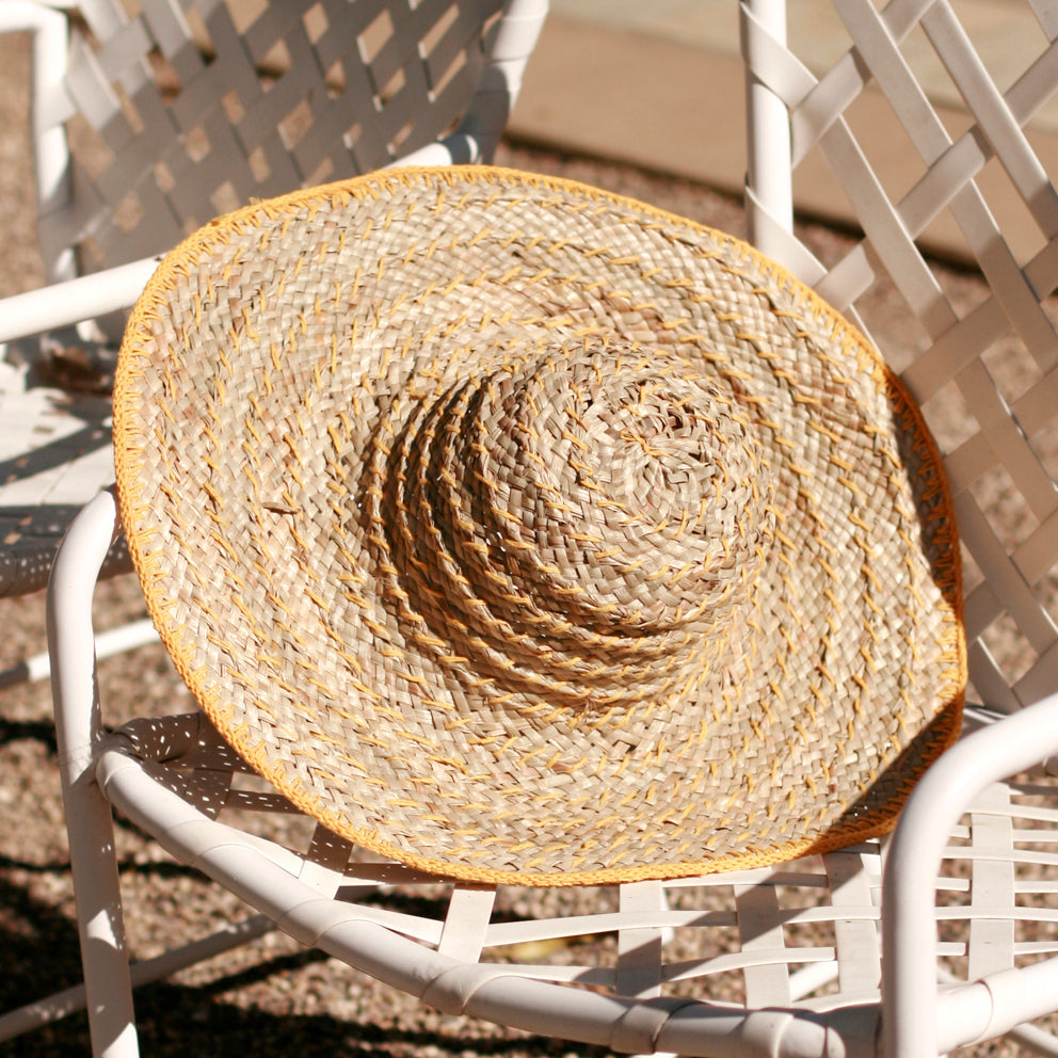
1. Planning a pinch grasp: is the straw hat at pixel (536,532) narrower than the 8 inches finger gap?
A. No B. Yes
A
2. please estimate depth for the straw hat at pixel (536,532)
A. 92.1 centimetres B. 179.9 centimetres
A
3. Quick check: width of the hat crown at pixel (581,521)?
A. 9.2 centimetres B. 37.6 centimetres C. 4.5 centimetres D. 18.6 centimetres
D
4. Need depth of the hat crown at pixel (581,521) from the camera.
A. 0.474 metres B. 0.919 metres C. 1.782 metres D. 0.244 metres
B
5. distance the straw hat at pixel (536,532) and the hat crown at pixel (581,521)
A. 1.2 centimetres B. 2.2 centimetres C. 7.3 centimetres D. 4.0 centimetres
B
